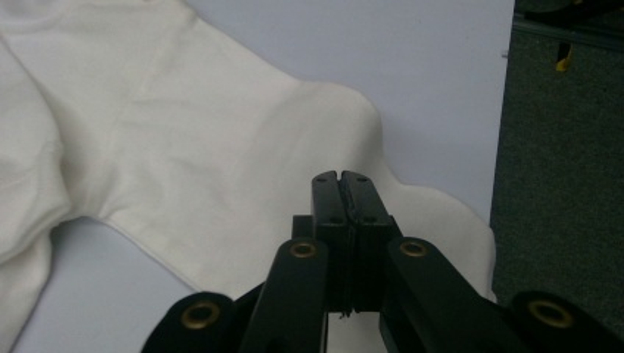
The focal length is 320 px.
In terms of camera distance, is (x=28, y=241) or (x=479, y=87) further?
(x=479, y=87)

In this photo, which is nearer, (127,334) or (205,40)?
(127,334)

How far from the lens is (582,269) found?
776 mm

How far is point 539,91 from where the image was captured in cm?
97.1

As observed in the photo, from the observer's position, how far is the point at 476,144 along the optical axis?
0.158 meters

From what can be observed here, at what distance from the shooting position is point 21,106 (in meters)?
0.172

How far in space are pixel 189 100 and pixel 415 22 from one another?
13.9cm

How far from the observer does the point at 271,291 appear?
0.059m

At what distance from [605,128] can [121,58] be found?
121.8 centimetres

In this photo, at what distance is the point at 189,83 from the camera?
17.3cm

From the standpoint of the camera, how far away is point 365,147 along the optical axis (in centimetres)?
14.8

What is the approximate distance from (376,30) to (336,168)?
10.3cm

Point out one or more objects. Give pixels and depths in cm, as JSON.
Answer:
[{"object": "sleeve fabric", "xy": [183, 147], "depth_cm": 15.9}]

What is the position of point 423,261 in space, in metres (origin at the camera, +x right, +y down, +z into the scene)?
(0.024, 0.018, 0.069)

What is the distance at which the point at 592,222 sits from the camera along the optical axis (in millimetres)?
820

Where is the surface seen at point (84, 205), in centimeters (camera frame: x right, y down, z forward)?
(-10.5, 1.3, 14.7)

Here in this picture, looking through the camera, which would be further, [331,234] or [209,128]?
[209,128]

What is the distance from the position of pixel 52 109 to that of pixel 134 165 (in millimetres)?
63
